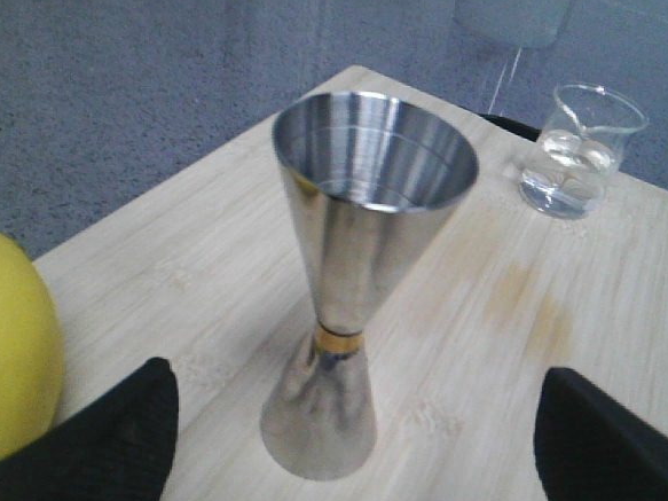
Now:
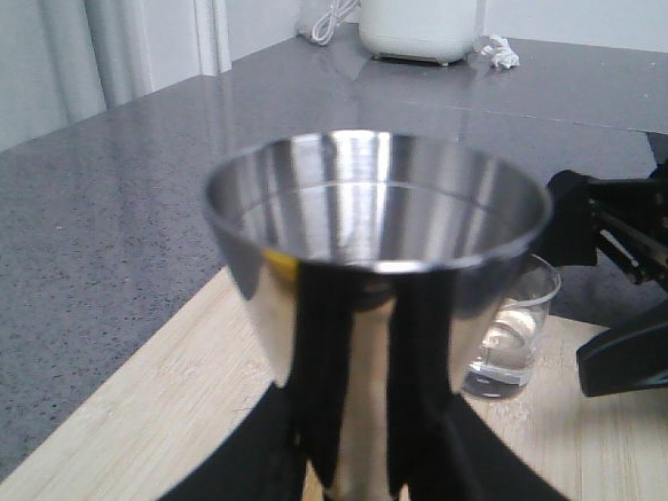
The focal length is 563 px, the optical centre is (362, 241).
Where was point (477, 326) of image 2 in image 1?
moved
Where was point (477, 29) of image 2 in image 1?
out of view
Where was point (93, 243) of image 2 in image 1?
[221, 35]
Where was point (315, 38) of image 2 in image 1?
out of view
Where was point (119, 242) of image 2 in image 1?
[244, 39]
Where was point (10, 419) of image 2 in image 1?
[165, 146]
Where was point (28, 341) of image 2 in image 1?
[173, 96]
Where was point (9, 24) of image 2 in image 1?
out of view
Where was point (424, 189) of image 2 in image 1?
moved
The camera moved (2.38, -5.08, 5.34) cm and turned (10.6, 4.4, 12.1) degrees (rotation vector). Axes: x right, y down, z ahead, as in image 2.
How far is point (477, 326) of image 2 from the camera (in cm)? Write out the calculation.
In image 1: it moved, so can't triangulate
Depth by eye ~ 6.8 cm
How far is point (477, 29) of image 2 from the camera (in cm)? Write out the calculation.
In image 1: out of view, so can't triangulate
Depth by eye ~ 99.3 cm
